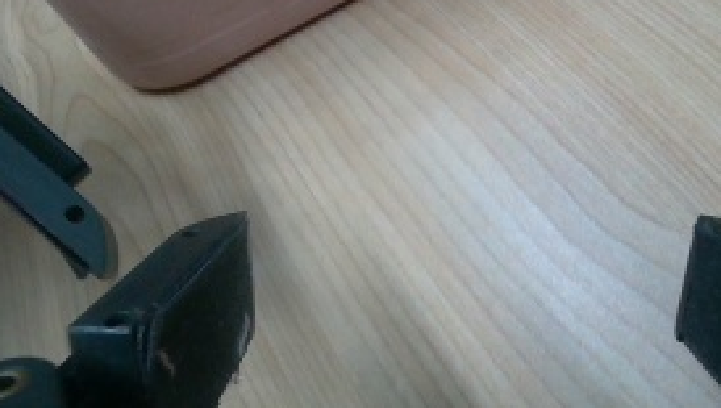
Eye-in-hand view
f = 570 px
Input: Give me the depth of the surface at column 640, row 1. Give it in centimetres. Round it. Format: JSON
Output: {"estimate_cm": 19}
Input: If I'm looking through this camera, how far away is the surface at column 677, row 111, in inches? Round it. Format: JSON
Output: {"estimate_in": 6}
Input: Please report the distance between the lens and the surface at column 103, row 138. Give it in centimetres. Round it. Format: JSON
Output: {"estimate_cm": 21}
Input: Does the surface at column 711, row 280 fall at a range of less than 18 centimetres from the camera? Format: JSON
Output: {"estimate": true}
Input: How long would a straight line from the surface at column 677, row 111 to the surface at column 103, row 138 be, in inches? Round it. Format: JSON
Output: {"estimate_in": 7}
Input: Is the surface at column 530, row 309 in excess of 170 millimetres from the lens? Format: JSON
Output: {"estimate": false}
